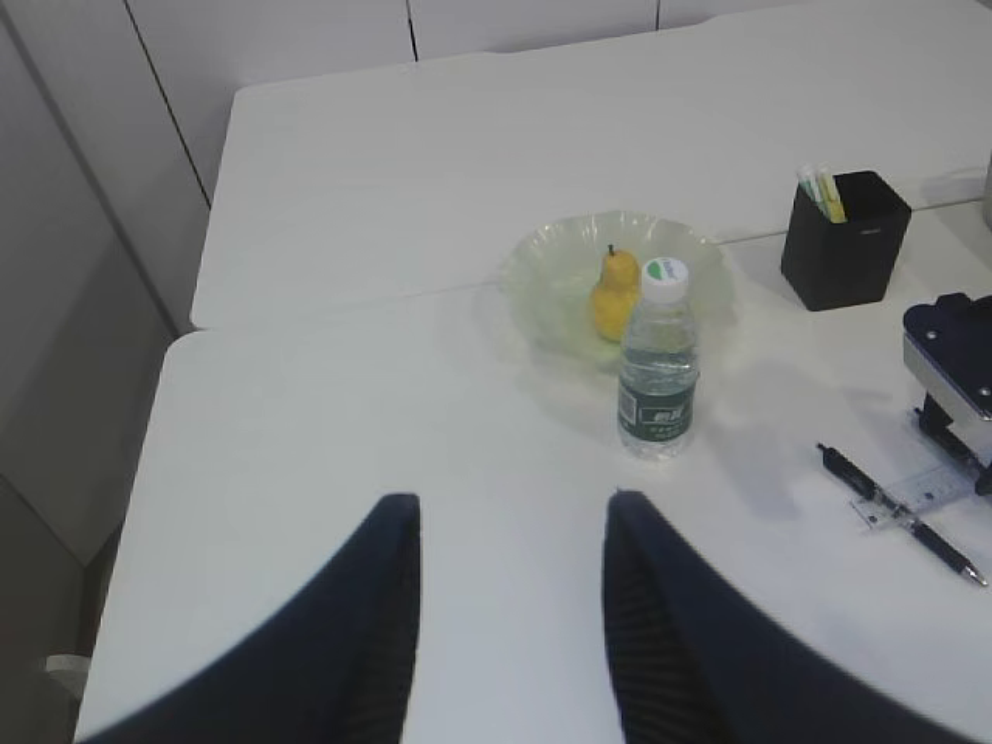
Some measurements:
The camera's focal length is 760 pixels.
Along the approach direction, how far is the bottle at (659, 372) past the fingertips? Answer in a sentence.
=> Measured along the approach axis, the fingertips are short of the bottle at (659, 372) by 40.8 cm.
Sideways distance, fingertips to the bottle at (659, 372)? Answer in a sentence.
=> The arm's lateral step to align the jaws with the bottle at (659, 372) is 11.3 cm to the right.
